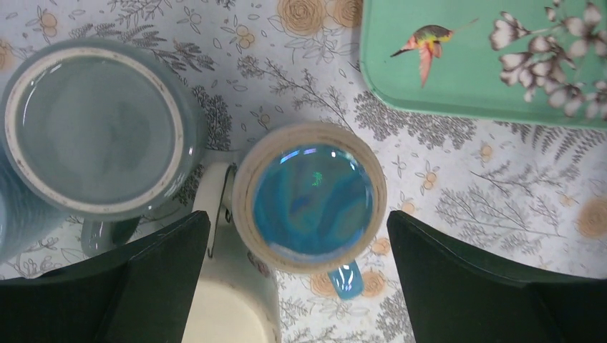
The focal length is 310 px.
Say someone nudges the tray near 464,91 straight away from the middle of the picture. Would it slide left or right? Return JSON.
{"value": "right"}
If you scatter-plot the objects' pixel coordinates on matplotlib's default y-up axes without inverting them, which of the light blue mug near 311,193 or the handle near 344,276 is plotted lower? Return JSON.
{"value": "the light blue mug"}
